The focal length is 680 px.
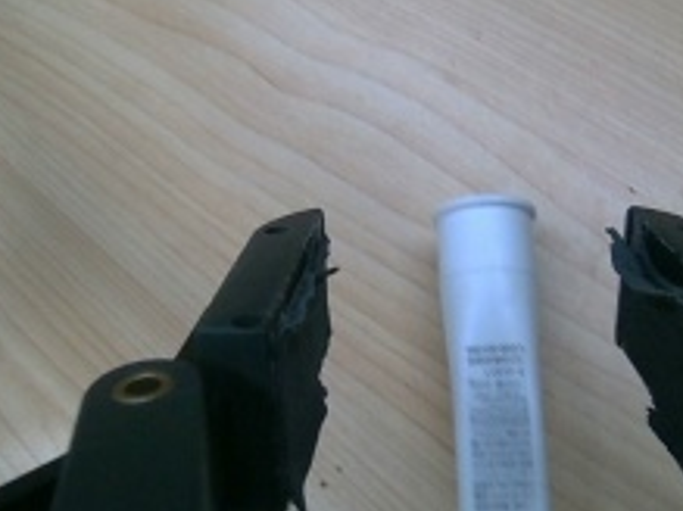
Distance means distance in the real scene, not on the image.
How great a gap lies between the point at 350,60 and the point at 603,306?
0.10 metres

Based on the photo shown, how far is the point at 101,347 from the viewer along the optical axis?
0.19m

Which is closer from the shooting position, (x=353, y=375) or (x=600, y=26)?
(x=353, y=375)

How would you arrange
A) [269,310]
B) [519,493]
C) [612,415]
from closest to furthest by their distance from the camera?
1. [269,310]
2. [519,493]
3. [612,415]

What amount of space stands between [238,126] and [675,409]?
6.08 inches

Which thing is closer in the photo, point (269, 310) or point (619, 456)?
point (269, 310)

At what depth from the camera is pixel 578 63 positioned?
0.644 ft

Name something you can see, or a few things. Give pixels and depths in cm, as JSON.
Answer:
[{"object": "white tube", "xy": [497, 384], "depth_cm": 15.0}]

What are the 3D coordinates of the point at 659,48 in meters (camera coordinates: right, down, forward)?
(0.097, -0.063, 0.194)

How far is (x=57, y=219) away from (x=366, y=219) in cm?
8.9

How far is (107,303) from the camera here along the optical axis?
0.635 feet

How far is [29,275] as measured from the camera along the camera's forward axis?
0.20 m

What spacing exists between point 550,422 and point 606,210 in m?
0.06

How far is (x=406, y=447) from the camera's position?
0.17 m

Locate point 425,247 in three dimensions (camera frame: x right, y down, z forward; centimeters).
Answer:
(2.3, -0.2, 18.5)

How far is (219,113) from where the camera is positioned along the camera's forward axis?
208mm

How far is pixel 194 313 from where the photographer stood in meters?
0.19

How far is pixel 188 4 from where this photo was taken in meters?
0.22
